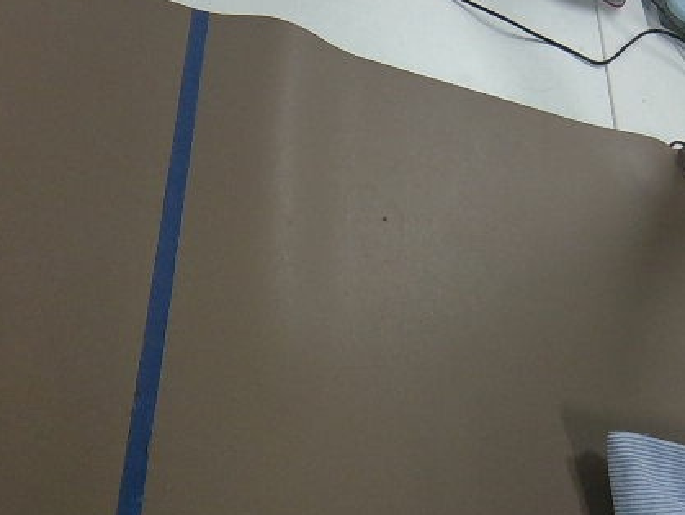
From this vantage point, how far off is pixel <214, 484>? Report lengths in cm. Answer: about 35.2 centimeters
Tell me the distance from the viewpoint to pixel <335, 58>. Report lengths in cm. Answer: about 48.7 centimeters
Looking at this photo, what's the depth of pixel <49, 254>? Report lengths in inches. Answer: about 14.6 inches
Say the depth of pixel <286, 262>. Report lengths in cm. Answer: about 41.4 centimeters
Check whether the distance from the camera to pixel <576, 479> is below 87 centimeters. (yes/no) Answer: yes
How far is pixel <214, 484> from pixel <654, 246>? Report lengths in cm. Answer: about 34.3 centimeters
